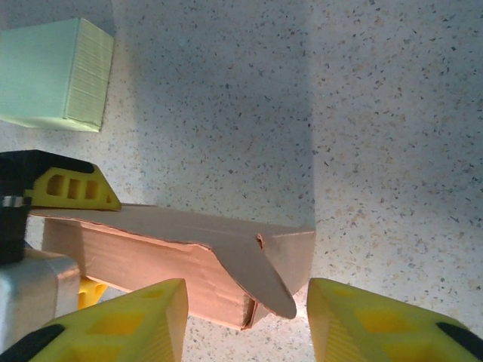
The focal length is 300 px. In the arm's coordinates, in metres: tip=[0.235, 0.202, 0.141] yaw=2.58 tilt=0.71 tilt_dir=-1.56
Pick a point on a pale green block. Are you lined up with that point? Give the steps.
Pale green block: at (53, 75)
Spot straight below the gripper: (323, 251)
Offset right in the image: about -0.252 m
Offset up in the image: about 0.168 m
Image right, in the arm's axes = (cos(yaw), sin(yaw)) = (cos(2.58), sin(2.58)) = (-0.846, 0.533)
Image up, in the arm's axes = (-sin(yaw), cos(yaw)) = (-0.533, -0.846)
Move = offset right * image right + offset up * image up = -0.252 * (-0.846, 0.533) + 0.168 * (-0.533, -0.846) = (0.124, -0.276) m
Goal = tip + move = (0.235, 0.202) + (0.124, -0.276) = (0.359, -0.074) m
Length of the move = sqrt(0.124^2 + (-0.276)^2) = 0.303 m
Lined up (within 0.02 m)? 0.303 >= 0.02, so no
